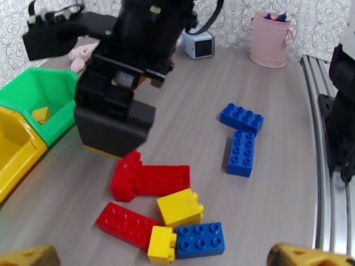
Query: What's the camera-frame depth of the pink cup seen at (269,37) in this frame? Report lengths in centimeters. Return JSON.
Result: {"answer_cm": 43.6}
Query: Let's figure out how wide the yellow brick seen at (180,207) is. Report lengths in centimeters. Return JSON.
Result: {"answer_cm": 4.3}
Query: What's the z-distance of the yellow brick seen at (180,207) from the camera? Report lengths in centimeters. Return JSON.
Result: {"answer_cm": 24.0}
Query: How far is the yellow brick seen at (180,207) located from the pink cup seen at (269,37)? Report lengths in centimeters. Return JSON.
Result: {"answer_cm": 41.8}
